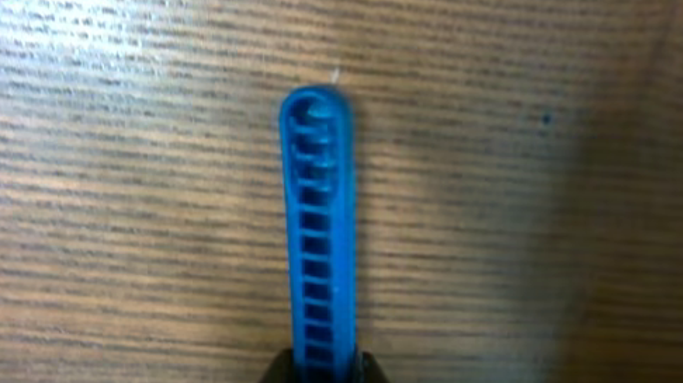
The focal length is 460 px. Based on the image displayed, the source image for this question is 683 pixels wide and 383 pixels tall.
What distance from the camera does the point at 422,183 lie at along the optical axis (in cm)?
8.3

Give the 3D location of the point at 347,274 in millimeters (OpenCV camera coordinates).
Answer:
(1, 15, 82)

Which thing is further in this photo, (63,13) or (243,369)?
(243,369)

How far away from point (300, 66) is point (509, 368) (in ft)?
0.248

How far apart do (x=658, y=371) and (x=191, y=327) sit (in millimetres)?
101

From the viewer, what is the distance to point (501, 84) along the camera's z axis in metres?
0.079

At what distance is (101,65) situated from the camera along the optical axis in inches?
2.88

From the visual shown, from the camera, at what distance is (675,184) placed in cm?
8.7

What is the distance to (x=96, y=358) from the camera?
0.088 metres

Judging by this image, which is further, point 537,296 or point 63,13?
point 537,296

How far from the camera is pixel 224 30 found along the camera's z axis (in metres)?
0.073

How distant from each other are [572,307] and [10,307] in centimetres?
11.1

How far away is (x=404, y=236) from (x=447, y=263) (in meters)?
0.011

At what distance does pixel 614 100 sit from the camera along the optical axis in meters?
0.082

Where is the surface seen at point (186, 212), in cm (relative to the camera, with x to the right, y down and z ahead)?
(-2.8, 0.4, 8.1)

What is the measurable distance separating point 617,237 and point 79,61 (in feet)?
0.335

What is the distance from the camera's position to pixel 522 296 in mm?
92

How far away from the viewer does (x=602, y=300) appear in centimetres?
9.4

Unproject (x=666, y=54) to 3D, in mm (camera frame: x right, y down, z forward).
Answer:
(56, -24, 80)
